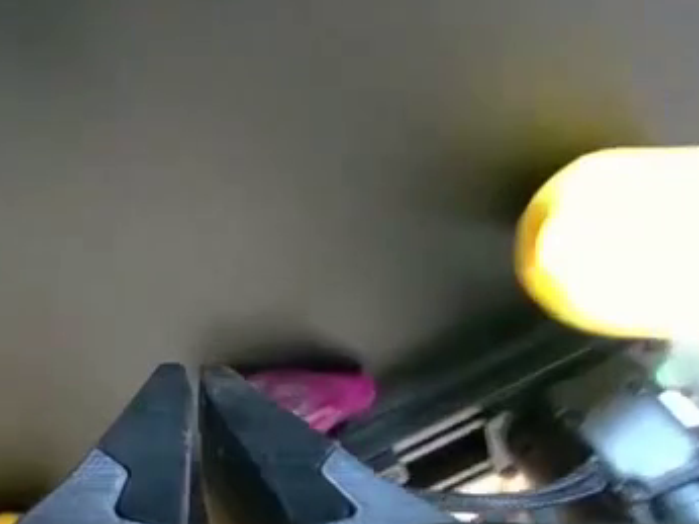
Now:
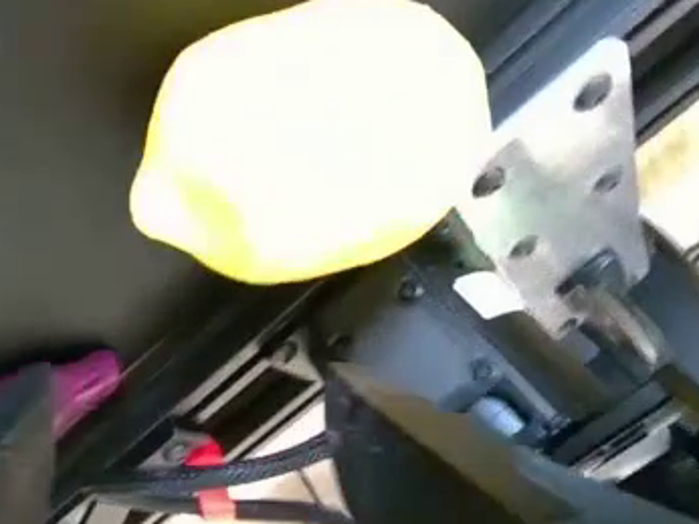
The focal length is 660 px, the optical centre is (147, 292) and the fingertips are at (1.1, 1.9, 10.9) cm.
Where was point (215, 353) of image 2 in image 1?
[446, 402]
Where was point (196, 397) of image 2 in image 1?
[417, 438]
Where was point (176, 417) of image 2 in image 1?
[394, 452]
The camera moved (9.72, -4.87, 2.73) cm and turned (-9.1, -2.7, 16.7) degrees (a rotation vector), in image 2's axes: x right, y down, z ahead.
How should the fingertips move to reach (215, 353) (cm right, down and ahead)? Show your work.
Same point in image 1: (446, 402)
Lens distortion: small
Without the rotation = (446, 402) rotated by (9.1, 2.7, -16.7) degrees = (487, 202)
Disparity in x = 487 - 215 = 272 px
Pixels from centre = 487 - 147 = 340 px
Depth = (focal length * move right - pixels from centre * move ahead) / disparity = (660 * 9.72 - 340 * 2.73) / 272 = (6415.2 - 928.2) / 272 = 5487 / 272 = 20.2 cm
Right of the camera = (x - centre x) * depth / focal length = (215 - 147) * 20.2 / 660 = 2.1 cm
Down from the camera = (y - centre y) * depth / focal length = (353 - 292) * 20.2 / 660 = 1.9 cm
Offset = (right, down, depth) - fingertips = (2.1, 1.9, 20.2) - (1.1, 1.9, 10.9) = (1.0, 0.0, 9.3) cm
Is that point where the fingertips would close? no
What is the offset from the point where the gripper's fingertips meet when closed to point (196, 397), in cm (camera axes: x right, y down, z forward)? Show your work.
Same point in image 1: (417, 438)
Lens distortion: small
Without the rotation = (417, 438) rotated by (9.1, 2.7, -16.7) degrees = (466, 246)
Disparity in x = 466 - 196 = 270 px
Pixels from centre = 466 - 147 = 319 px
Depth = (focal length * move right - pixels from centre * move ahead) / disparity = (660 * 9.72 - 319 * 2.73) / 270 = (6415.2 - 870.87) / 270 = 5544.33 / 270 = 20.5 cm
Right of the camera = (x - centre x) * depth / focal length = (196 - 147) * 20.5 / 660 = 1.5 cm
Down from the camera = (y - centre y) * depth / focal length = (397 - 292) * 20.5 / 660 = 3.3 cm
Offset = (right, down, depth) - fingertips = (1.5, 3.3, 20.5) - (1.1, 1.9, 10.9) = (0.4, 1.4, 9.6) cm
Is that point where the fingertips would close? no
